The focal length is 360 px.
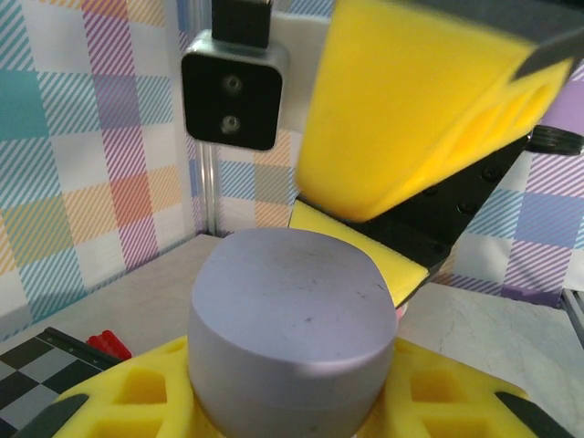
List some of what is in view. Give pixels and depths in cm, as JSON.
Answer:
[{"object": "lilac-grey oval charging case", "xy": [292, 328], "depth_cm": 5.5}, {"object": "pale table", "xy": [137, 302], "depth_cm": 56.6}, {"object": "checkerboard", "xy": [32, 364], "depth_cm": 37.9}, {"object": "plaid wall", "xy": [83, 137], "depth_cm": 57.0}]

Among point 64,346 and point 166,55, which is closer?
point 64,346

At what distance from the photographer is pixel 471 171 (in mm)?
126

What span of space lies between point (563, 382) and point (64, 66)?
78.6cm

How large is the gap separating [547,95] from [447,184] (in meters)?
0.057

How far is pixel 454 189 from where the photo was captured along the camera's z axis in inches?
5.17

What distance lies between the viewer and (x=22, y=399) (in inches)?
13.28

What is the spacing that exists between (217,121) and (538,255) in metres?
0.672

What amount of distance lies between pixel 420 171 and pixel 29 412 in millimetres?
412

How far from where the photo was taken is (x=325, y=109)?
0.060 metres

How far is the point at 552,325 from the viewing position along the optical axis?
20.47 inches

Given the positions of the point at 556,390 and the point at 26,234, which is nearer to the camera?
the point at 556,390

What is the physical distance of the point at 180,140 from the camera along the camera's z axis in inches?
30.69

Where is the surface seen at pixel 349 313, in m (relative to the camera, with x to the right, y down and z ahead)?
(0.011, 0.016, 0.060)

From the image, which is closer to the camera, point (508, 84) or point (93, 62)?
point (508, 84)

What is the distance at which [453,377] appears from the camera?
2.53 inches

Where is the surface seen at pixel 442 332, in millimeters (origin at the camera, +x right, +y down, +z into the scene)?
(219, 159, 503)

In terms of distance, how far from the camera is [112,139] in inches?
24.43
